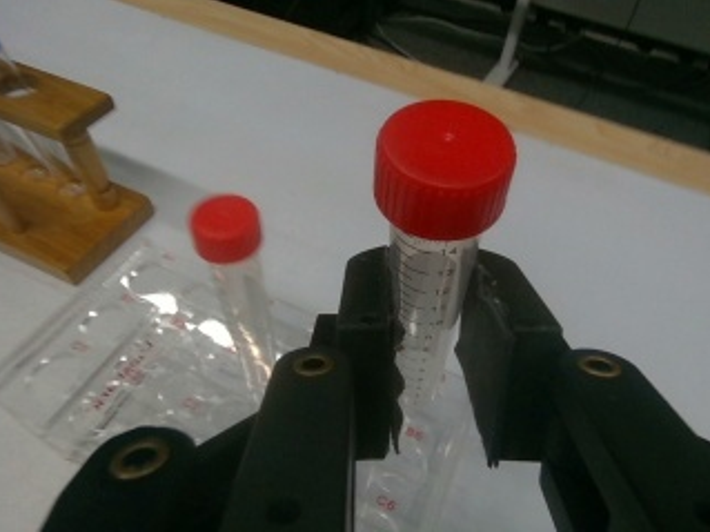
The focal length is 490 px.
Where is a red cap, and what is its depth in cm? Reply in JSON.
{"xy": [444, 163], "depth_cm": 5.7}
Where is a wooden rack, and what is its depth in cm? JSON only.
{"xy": [54, 219], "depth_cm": 28.2}
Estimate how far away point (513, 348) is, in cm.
7.4
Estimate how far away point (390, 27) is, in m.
1.867
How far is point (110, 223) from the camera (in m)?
0.283
